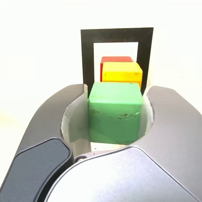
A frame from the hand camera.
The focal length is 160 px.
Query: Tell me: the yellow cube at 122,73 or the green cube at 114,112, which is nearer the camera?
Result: The green cube.
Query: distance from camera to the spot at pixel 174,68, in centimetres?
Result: 24.6 centimetres.
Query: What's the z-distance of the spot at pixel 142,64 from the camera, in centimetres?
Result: 24.5 centimetres.
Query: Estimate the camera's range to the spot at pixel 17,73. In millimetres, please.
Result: 261 millimetres.
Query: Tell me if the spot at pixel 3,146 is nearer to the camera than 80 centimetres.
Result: Yes.
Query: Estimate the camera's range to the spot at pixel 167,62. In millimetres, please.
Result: 242 millimetres.
